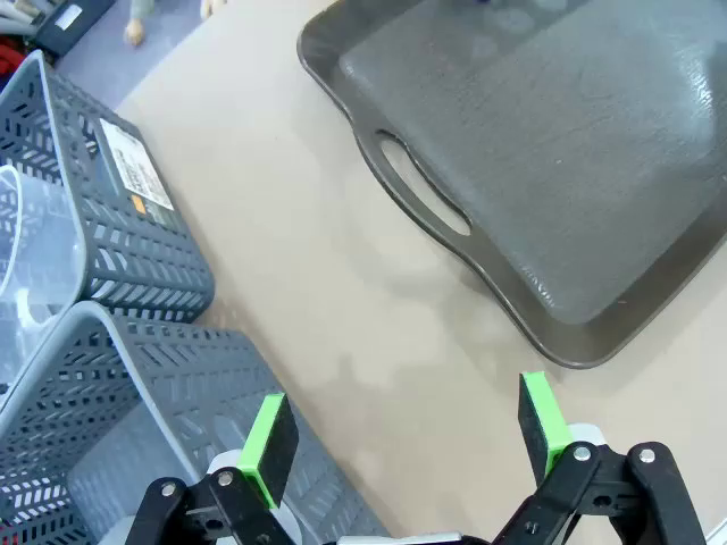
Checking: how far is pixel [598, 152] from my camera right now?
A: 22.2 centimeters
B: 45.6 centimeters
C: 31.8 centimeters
A
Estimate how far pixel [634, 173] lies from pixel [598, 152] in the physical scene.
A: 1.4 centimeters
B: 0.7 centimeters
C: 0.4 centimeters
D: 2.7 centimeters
D
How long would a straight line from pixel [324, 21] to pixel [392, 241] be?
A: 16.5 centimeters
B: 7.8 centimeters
A
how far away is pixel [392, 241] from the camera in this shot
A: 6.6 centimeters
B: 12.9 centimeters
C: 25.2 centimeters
C
